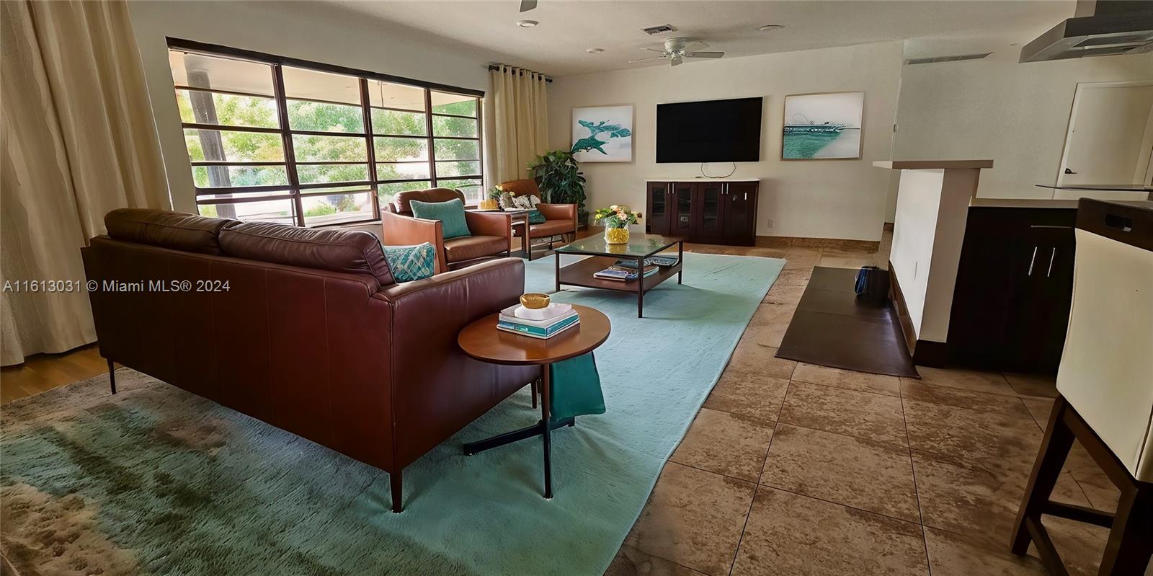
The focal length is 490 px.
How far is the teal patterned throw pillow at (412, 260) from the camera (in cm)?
177.2
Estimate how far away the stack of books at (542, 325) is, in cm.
169.3
